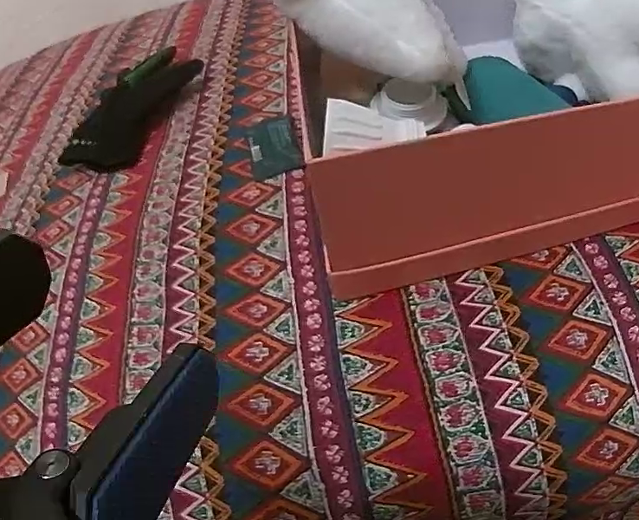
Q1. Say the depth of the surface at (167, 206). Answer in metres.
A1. 0.636 metres.

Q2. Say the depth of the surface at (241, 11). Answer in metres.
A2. 0.923 metres.

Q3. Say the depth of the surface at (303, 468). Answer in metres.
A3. 0.426 metres.

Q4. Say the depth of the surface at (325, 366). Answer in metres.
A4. 0.474 metres.

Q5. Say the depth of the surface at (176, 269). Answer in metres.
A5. 0.573 metres.

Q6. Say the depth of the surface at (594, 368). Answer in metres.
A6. 0.425 metres.

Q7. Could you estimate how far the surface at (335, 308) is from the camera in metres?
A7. 0.509 metres.

